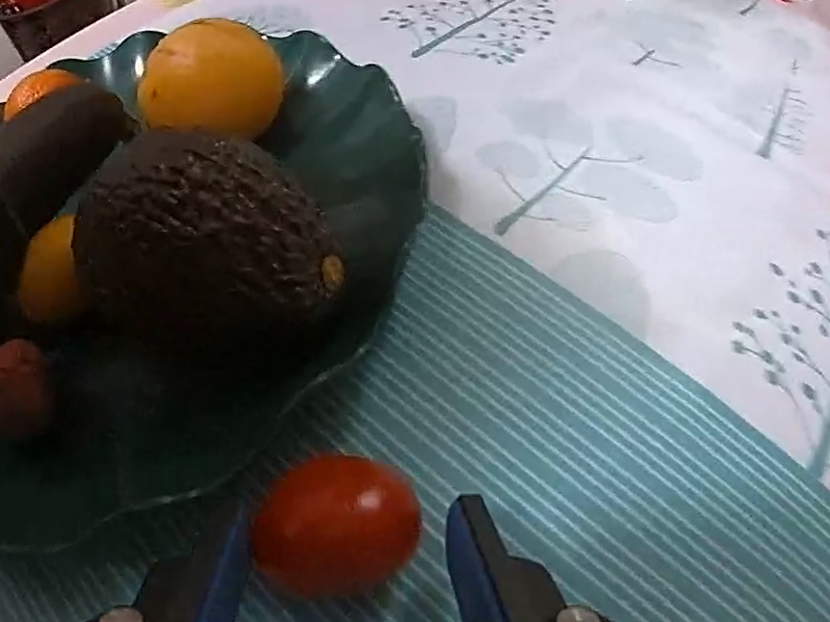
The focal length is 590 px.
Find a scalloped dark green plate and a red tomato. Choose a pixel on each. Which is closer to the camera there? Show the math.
Scalloped dark green plate: pixel (143, 434), depth ≈ 14.3 cm
Red tomato: pixel (336, 526), depth ≈ 10.8 cm
Compare the depths: 10.8 < 14.3
Closer: red tomato
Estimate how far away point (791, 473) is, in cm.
12.9
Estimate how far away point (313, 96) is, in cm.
20.9
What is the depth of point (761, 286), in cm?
16.3
